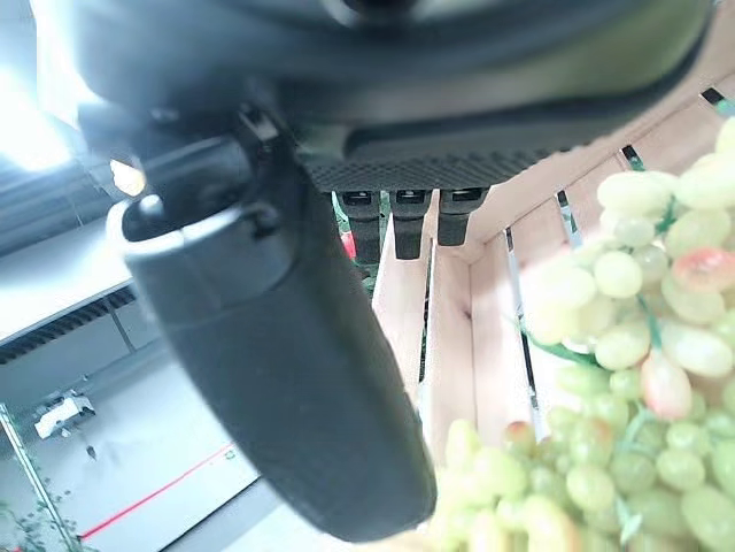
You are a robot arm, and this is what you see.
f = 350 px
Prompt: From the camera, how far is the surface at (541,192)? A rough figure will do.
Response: 32cm, roughly.

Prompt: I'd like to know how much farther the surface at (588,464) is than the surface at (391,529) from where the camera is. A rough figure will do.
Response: Around 7cm, I think.

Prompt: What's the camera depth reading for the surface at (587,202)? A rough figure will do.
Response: Maybe 29cm.

